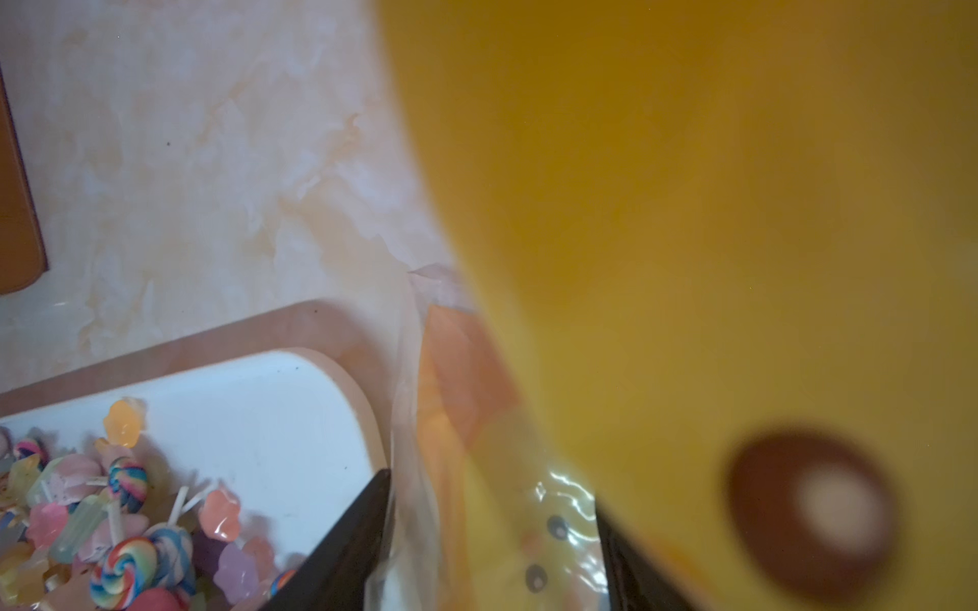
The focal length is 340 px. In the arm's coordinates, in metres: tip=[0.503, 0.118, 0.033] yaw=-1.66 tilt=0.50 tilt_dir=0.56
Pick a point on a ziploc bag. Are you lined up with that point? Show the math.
Ziploc bag: pixel (497, 491)
Going straight down, the gripper lands at: (506, 465)
Offset right in the image ≈ -0.002 m
Offset up in the image ≈ -0.007 m
Image right, in the arm's axes = (cos(yaw), sin(yaw)) = (cos(-1.66), sin(-1.66)) = (-0.089, -0.996)
Image up, in the arm's axes = (-sin(yaw), cos(yaw)) = (0.996, -0.089)
Move = offset right * image right + offset up * image up = -0.002 * (-0.089, -0.996) + (-0.007) * (0.996, -0.089) = (-0.007, 0.003) m
Goal = tip + move = (0.503, 0.118) + (-0.007, 0.003) = (0.496, 0.121) m
Distance to move = sqrt((-0.007)^2 + 0.003^2) = 0.008 m
Lined up (within 0.02 m)? 0.008 < 0.02, so yes
